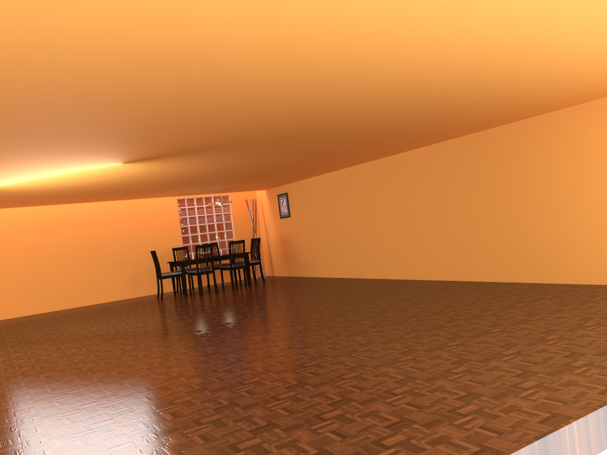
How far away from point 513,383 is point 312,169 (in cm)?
548

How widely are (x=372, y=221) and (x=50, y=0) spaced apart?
6264 mm

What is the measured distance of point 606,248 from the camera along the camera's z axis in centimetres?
487

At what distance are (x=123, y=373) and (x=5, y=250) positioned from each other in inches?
231

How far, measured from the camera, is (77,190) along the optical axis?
690 cm

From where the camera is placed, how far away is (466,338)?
350cm

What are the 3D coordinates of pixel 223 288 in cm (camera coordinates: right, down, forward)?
(-136, 103, 892)

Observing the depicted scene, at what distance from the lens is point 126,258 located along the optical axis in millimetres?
9337

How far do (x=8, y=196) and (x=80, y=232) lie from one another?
7.72 feet

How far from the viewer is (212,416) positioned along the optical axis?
2.55 m

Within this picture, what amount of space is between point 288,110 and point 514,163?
2.99 m

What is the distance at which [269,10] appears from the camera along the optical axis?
205cm

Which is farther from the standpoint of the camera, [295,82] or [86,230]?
[86,230]

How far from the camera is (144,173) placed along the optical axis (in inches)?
239

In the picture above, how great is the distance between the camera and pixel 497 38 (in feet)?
8.93

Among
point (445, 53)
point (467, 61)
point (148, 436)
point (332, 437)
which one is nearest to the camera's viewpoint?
point (332, 437)

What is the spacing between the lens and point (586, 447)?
2.03 m

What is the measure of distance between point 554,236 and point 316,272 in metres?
4.51

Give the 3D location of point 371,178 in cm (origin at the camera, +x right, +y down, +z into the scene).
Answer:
(99, -72, 763)

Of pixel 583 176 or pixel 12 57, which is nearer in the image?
pixel 12 57

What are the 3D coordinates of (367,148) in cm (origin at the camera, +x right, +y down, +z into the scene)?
(75, -93, 621)

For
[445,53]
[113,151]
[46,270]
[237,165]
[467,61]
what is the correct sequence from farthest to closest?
[46,270] → [237,165] → [113,151] → [467,61] → [445,53]

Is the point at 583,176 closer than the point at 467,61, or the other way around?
the point at 467,61
